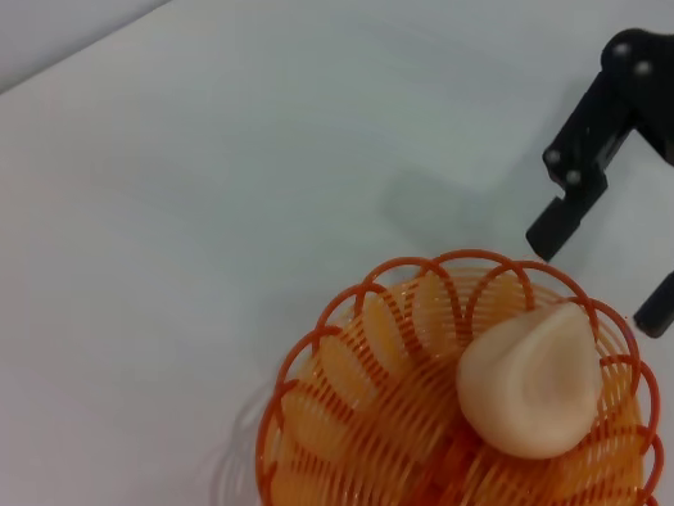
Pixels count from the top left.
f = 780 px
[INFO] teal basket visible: Nope
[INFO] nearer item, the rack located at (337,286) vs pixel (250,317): Not in this picture
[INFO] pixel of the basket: (371,443)
